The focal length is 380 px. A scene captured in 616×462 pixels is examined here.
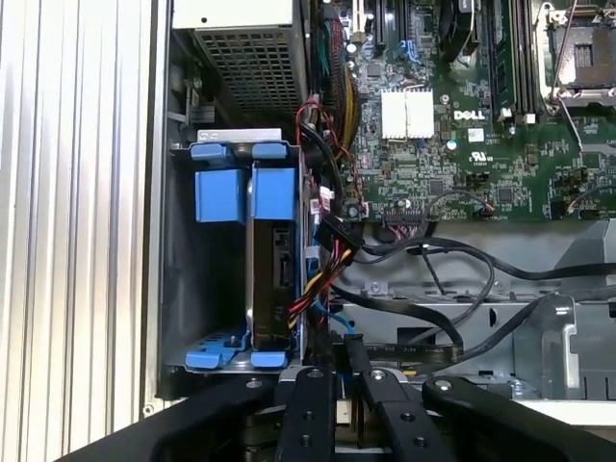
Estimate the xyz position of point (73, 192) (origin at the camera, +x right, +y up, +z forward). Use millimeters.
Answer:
(-221, 42, 357)

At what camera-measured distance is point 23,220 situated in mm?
356

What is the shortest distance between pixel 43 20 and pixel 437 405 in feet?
1.580

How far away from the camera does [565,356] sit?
0.587ft

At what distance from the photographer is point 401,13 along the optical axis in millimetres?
333

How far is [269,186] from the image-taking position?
19.6 centimetres

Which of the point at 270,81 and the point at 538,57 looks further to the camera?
the point at 538,57

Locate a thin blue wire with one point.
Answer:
(337, 318)

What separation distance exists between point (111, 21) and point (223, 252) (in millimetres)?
273

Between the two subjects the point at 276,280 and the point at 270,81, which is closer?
the point at 276,280

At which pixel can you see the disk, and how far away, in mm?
(270,279), 197 mm

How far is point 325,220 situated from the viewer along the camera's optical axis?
0.616ft

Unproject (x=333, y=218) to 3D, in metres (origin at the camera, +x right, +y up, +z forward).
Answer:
(0.013, 0.009, 0.190)

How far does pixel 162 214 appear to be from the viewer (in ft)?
0.622

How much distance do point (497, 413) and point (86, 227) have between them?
369 millimetres

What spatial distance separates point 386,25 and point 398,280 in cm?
22.9

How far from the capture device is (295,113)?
302 mm

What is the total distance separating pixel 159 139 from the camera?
0.187 metres

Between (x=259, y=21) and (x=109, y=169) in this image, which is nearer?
(x=259, y=21)
